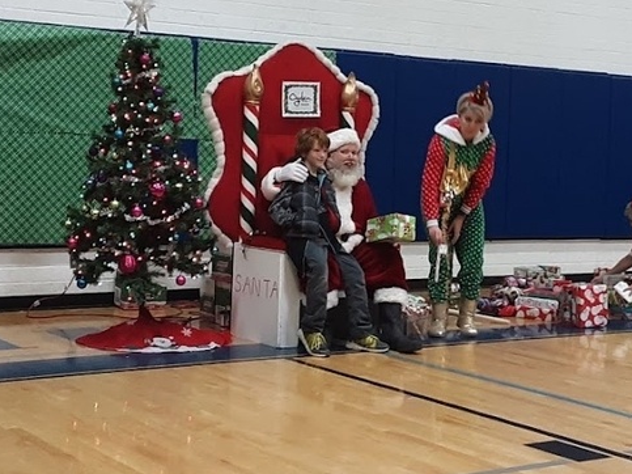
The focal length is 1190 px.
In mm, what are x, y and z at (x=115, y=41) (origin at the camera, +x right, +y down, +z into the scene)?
(-1469, -1435, 8694)

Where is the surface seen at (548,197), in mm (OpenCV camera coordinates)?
(2116, -366, 10855)

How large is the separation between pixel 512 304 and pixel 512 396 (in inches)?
123

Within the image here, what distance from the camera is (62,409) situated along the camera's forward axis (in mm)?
5480

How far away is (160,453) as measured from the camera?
4735mm

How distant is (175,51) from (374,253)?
7.89 ft

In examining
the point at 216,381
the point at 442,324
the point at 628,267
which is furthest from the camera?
the point at 628,267

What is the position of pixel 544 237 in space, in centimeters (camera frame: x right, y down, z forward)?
(209, 0, 1092)

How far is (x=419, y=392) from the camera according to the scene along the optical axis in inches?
242

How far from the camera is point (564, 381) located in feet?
21.6

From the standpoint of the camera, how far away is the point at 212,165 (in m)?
9.09

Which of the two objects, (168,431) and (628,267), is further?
(628,267)

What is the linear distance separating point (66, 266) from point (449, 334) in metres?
2.85

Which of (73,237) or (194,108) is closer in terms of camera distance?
(73,237)

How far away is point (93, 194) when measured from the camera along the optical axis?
23.6 feet

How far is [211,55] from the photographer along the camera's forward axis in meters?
9.05

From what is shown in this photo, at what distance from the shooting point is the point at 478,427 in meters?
5.38

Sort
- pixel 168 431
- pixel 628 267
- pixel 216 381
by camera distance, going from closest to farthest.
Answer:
pixel 168 431, pixel 216 381, pixel 628 267

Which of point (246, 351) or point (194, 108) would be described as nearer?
point (246, 351)

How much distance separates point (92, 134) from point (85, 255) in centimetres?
168

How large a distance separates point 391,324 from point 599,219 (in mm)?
4438

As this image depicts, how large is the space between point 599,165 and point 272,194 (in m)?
4.83

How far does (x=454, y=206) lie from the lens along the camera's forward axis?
754 centimetres
